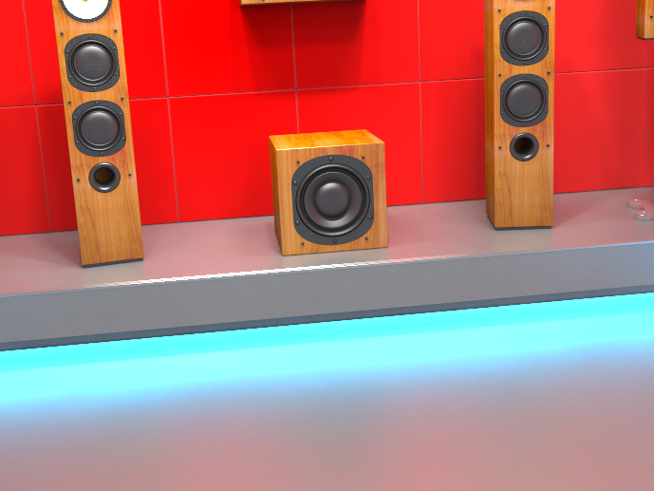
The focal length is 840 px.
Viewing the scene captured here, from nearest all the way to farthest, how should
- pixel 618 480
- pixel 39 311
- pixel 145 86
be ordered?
pixel 618 480, pixel 39 311, pixel 145 86

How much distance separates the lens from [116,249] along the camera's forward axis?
2.80 m

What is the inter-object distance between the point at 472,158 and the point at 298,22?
898 millimetres

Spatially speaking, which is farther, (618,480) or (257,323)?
(257,323)

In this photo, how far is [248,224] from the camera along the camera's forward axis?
3272 mm

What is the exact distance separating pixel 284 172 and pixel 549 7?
104cm

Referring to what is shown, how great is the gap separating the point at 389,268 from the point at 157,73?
123 cm

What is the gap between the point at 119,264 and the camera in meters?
2.81

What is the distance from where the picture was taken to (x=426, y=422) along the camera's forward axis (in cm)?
218

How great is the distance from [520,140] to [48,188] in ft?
5.96

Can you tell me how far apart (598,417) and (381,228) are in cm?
97

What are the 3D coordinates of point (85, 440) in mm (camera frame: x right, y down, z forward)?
(-615, 495, 2166)

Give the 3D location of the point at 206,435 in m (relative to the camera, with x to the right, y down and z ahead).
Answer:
(-0.31, 0.48, 2.16)

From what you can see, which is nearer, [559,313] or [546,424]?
[546,424]

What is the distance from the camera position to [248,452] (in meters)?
2.07

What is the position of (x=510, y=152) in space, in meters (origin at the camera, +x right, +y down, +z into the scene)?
(0.69, -0.35, 3.15)

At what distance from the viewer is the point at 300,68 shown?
3.26 m

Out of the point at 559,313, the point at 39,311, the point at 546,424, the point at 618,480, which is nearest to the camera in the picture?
the point at 618,480

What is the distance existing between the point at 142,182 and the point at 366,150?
3.33 ft

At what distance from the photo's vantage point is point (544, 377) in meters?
2.40

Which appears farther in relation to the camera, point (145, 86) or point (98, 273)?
point (145, 86)

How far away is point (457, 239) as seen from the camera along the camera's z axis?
291cm

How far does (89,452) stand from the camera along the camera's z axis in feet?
6.89
